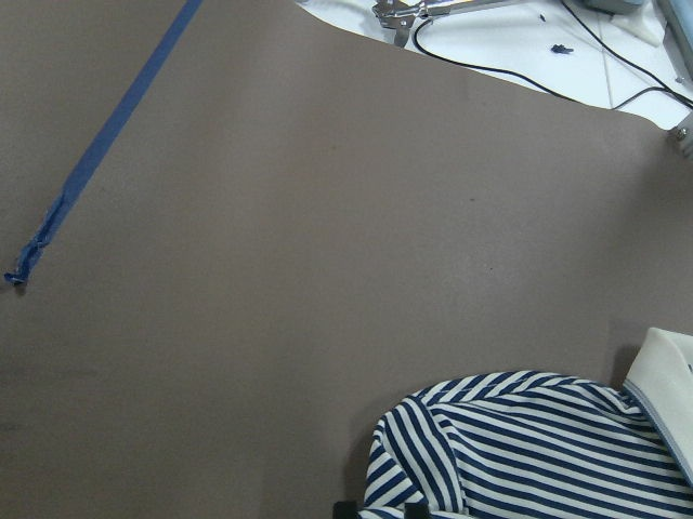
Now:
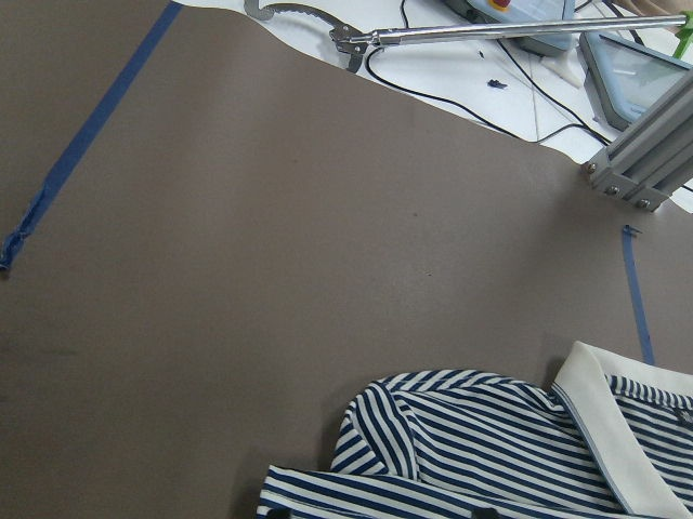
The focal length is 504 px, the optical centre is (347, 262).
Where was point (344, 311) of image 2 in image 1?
[392, 315]
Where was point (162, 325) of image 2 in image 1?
[188, 339]
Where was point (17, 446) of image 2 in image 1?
[31, 478]
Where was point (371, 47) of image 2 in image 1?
[419, 19]
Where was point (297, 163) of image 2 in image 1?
[335, 150]
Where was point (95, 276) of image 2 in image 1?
[116, 286]
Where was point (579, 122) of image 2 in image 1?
[660, 85]
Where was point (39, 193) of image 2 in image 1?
[58, 198]
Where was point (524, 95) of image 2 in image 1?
[594, 59]
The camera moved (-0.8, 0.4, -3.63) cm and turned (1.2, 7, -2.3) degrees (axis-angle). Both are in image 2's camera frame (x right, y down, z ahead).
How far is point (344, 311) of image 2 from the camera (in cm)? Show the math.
In image 1: (392, 315)
Lens distortion: small
With the camera's turn undone = (392, 315) rotated by (-1.2, -7, 2.3) degrees = (328, 326)
Disparity in x = 328 - 344 = -16 px
Pixels from centre = 328 - 347 = -19 px
Depth = (focal length * move right - pixels from centre * move ahead) / disparity = (504 * (-0.8) - (-19) * (-3.63)) / (-16) = (-403.2 - 68.97) / (-16) = -472.17 / (-16) = 29.5 cm
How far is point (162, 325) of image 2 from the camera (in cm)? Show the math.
In image 1: (188, 339)
Lens distortion: small
With the camera's turn undone = (188, 339) rotated by (-1.2, -7, 2.3) degrees = (113, 346)
Disparity in x = 113 - 162 = -49 px
Pixels from centre = 113 - 347 = -234 px
Depth = (focal length * move right - pixels from centre * move ahead) / disparity = (504 * (-0.8) - (-234) * (-3.63)) / (-49) = (-403.2 - 849.42) / (-49) = -1252.62 / (-49) = 25.6 cm
